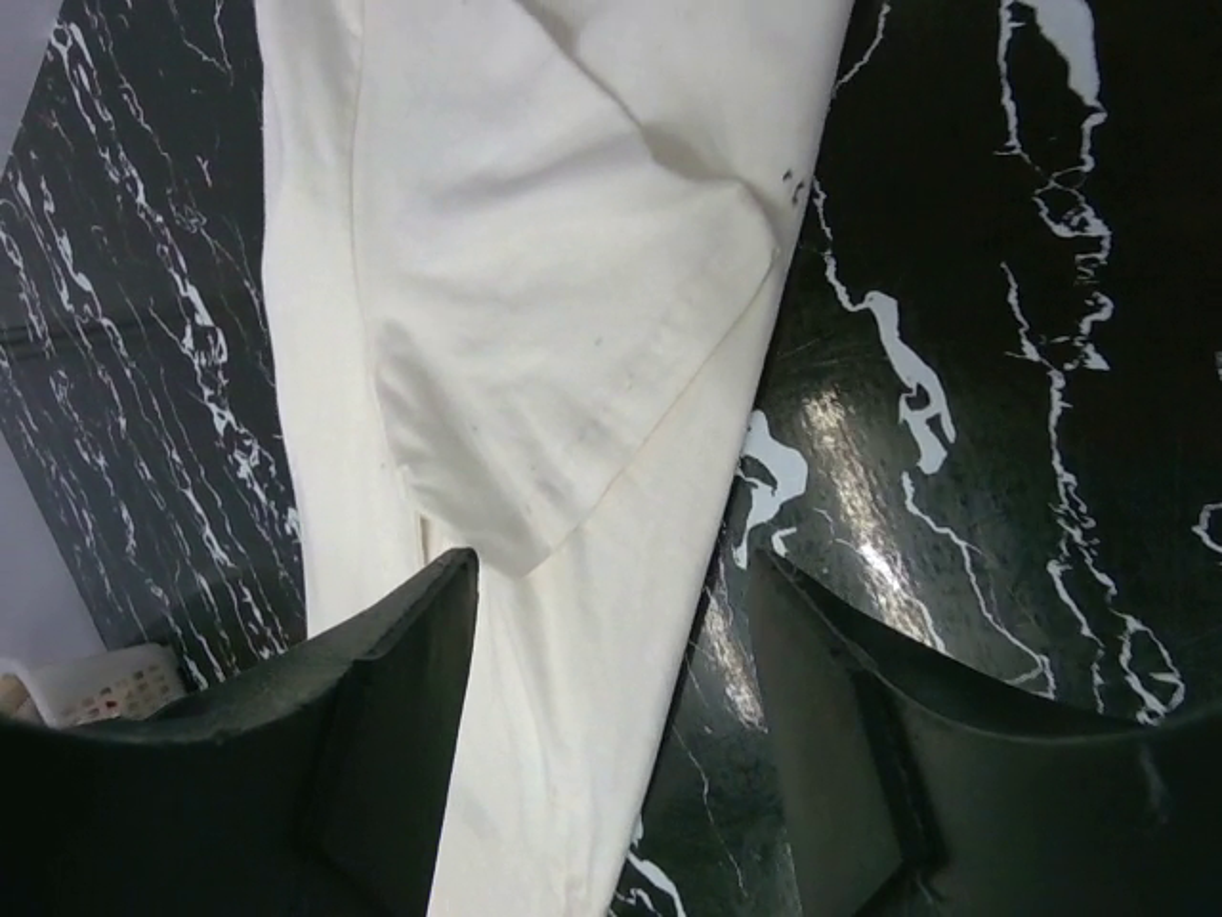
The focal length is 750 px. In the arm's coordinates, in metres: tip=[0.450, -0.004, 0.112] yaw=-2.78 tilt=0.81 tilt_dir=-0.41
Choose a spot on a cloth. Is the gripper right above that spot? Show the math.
Cloth: at (537, 205)
Going straight down, the gripper lands at: (815, 438)
Offset right in the picture: about -0.092 m
Offset up in the picture: about 0.068 m
Picture right, in the arm's axes = (cos(yaw), sin(yaw)) = (cos(-2.78), sin(-2.78)) = (-0.935, -0.354)
Picture up, in the arm's axes = (-sin(yaw), cos(yaw)) = (0.354, -0.935)
Move = offset right * picture right + offset up * picture up = -0.092 * (-0.935, -0.354) + 0.068 * (0.354, -0.935) = (0.110, -0.031) m
New position = tip + move = (0.450, -0.004) + (0.110, -0.031) = (0.560, -0.035) m
Length of the move = sqrt(0.110^2 + (-0.031)^2) = 0.114 m
Lined up (within 0.02 m)? 0.114 >= 0.02, so no
